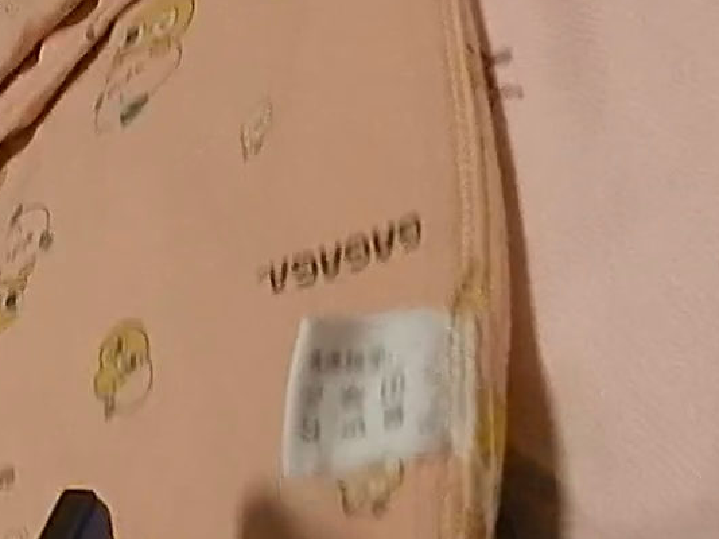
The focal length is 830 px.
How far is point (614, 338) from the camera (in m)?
0.10
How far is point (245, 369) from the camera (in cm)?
15.3
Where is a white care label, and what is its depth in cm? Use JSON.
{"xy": [370, 394], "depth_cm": 12.5}
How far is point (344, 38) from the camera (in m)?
0.16
